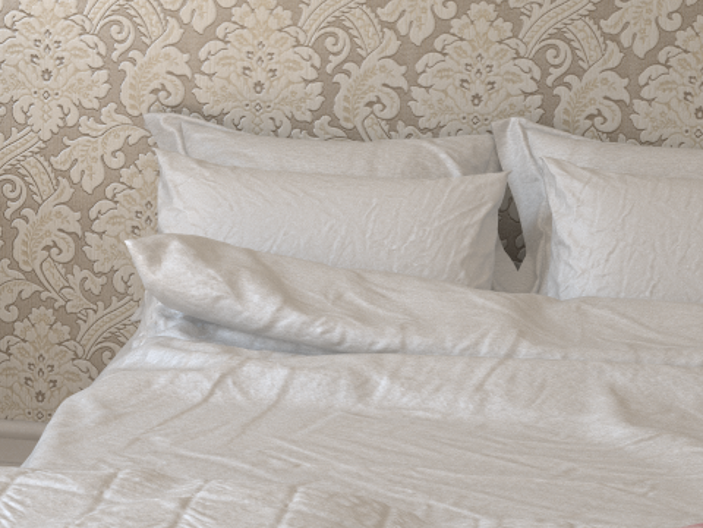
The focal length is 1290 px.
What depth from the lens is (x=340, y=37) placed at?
2161 millimetres

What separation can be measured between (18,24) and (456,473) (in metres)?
1.24

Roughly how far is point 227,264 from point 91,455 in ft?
1.37

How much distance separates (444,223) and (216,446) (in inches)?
24.2

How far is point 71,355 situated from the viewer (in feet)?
7.63

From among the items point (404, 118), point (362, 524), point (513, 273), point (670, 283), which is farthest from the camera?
point (404, 118)

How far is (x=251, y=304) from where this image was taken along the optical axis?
5.56 feet

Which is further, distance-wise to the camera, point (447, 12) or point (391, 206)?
point (447, 12)

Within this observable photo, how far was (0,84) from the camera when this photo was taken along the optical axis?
7.29 feet

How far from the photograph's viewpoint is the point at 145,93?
7.24 ft

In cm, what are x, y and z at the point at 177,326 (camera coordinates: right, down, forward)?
(-23, 8, 175)

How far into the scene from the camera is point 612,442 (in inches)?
58.4

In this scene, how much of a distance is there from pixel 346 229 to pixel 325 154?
8.0 inches

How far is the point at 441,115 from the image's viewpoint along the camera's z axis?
218 centimetres

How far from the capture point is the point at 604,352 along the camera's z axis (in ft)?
5.44

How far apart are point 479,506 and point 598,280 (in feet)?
2.10

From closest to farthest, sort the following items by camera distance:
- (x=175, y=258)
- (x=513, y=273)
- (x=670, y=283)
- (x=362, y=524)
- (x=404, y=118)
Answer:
1. (x=362, y=524)
2. (x=175, y=258)
3. (x=670, y=283)
4. (x=513, y=273)
5. (x=404, y=118)

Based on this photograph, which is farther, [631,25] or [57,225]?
[57,225]

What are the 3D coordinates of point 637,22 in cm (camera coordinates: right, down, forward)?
(48, -40, 212)

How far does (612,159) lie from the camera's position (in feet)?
6.67

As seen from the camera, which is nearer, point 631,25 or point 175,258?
point 175,258

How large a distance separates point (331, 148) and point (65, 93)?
502 mm

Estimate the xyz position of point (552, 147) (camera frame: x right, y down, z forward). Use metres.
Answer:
(0.32, -0.19, 2.08)
